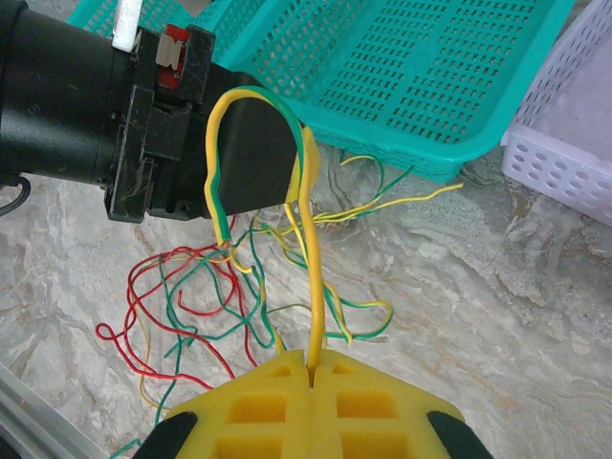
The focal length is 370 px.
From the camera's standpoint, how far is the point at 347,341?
0.319 meters

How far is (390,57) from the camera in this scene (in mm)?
429

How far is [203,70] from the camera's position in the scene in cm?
12.1

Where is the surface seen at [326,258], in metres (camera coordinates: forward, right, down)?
(0.358, 0.018, 0.027)

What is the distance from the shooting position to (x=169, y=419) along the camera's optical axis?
6.2 cm

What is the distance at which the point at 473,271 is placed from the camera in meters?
0.312

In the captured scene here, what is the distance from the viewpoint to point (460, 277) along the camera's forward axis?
1.028 ft

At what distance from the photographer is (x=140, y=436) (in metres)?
0.344

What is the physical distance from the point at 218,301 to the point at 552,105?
36.8cm

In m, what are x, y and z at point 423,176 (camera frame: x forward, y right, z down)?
(0.349, 0.108, -0.050)

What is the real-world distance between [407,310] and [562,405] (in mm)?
123

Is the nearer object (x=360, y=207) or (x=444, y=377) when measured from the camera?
(x=444, y=377)

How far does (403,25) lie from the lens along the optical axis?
44.4 cm

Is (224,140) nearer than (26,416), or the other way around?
(224,140)

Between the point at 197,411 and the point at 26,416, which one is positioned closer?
the point at 197,411

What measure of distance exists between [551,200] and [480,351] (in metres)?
0.143

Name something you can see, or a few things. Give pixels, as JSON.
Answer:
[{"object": "yellow-green strand", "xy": [313, 287]}]

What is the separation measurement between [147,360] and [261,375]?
346 millimetres
